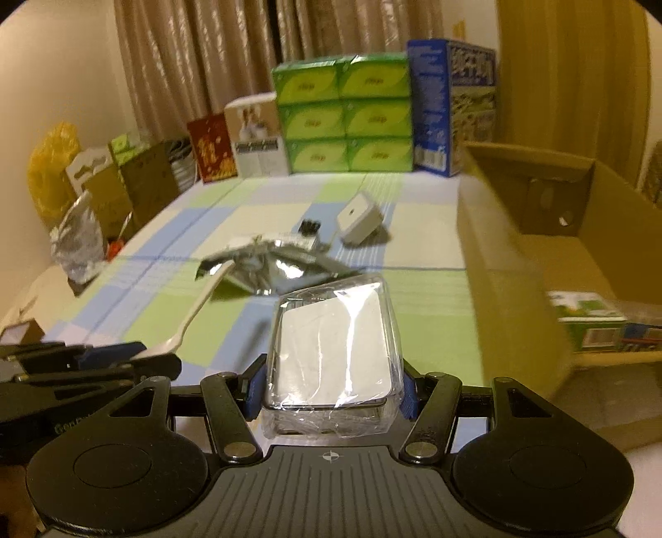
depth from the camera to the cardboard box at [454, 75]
16.9 inches.
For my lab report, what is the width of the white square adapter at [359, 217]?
Best guess: 2.4 inches.
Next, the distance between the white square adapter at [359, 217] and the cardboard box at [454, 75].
About 13.7 inches apart.
